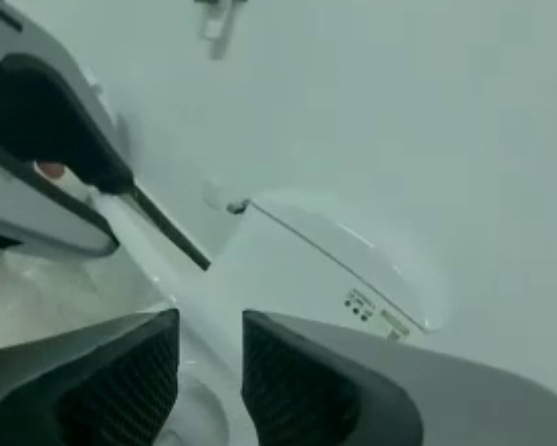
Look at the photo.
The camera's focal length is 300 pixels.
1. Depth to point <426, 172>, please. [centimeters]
64.1
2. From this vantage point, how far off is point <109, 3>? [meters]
1.221
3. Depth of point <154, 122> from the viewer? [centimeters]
119.0
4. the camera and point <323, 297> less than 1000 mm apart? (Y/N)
Y
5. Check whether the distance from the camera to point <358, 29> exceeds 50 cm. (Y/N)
Y
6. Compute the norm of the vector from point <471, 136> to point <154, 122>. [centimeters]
114.6
